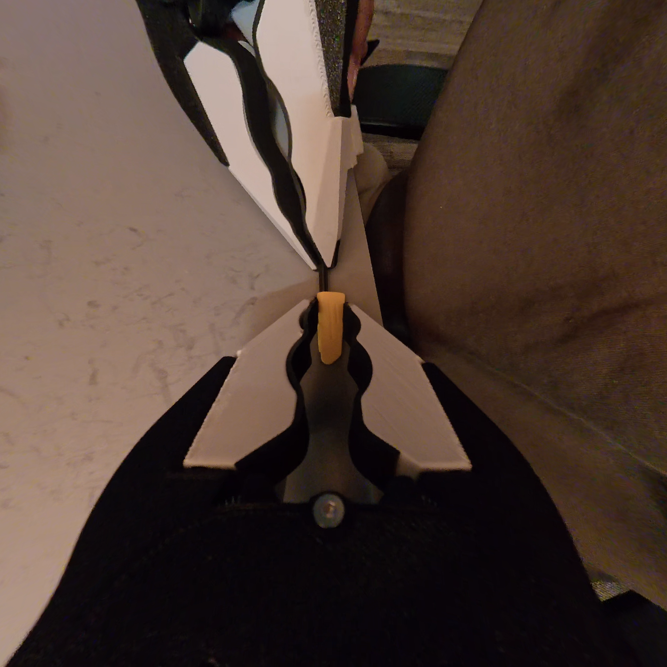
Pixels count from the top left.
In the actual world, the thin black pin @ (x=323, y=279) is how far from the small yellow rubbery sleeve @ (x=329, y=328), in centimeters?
Somewhere around 2.8 cm.
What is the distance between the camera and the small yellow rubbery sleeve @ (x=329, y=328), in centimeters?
14.2 cm or so.
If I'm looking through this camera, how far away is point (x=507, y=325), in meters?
The camera is 0.112 m from point (x=507, y=325).
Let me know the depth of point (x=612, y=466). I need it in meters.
Maybe 0.103 m.
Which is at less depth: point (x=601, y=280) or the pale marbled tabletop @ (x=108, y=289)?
Pretty sure it's point (x=601, y=280).
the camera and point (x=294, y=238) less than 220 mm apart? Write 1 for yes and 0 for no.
1
